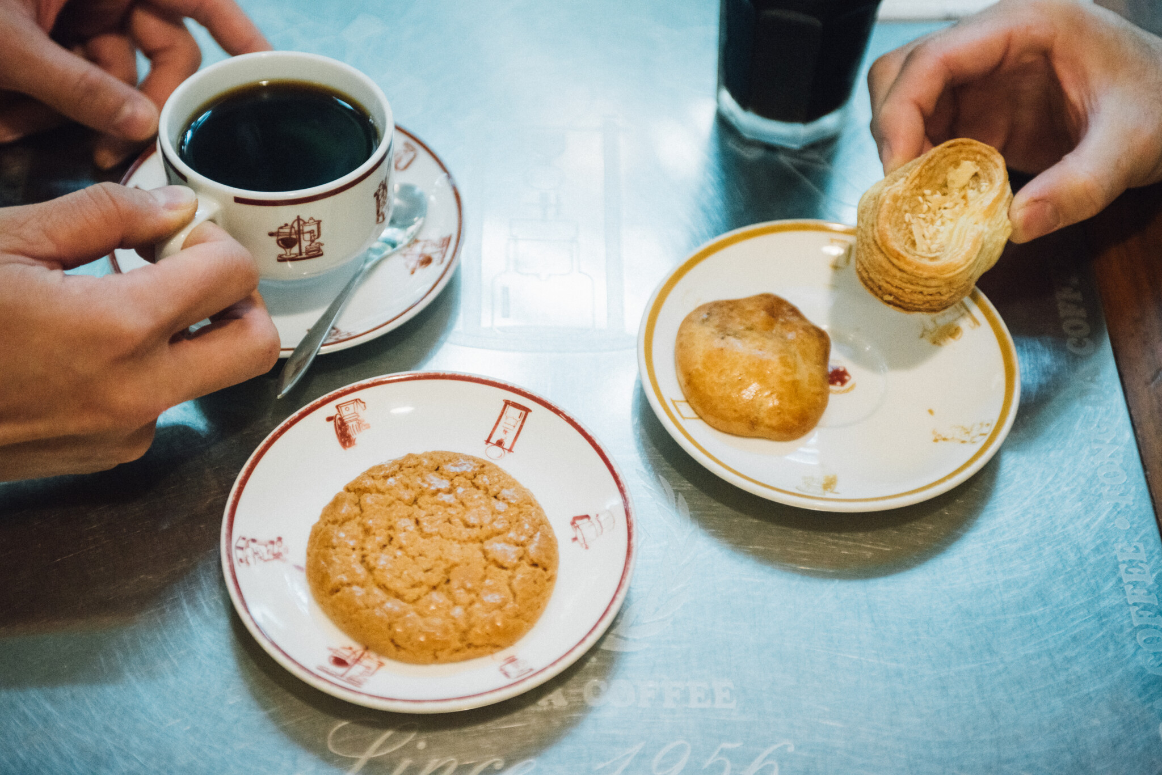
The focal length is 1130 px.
Prompt: Say which is more distant from the camera: the round cookie or the metal spoon.
Response: The metal spoon.

Prompt: Give me the depth of the white saucer at (x=393, y=435).
Response: About 16.6 in.

Prompt: How much distance separates the camera from the white coffee cup?
Response: About 15.9 in.

Prompt: how far away is the plate with gold rim at (x=875, y=377) from the camera in this shot
Response: About 18.3 in.

Prompt: whats closer to the camera the surface at (x=484, y=426) or the surface at (x=406, y=622)
Response: The surface at (x=406, y=622).

Prompt: Looking at this photo, what's the depth of the baked pastry bun at (x=934, y=227)?
Response: About 16.5 in.

Prompt: Distance, the white saucer at (x=393, y=435) to the baked pastry bun at (x=934, y=227)?
Response: About 8.5 in.

